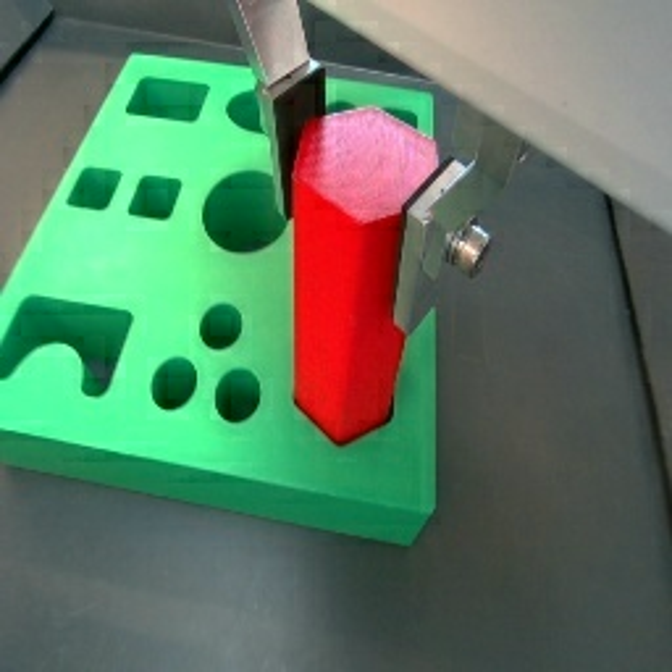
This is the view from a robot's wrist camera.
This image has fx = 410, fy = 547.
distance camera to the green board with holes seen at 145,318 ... 8.3 inches
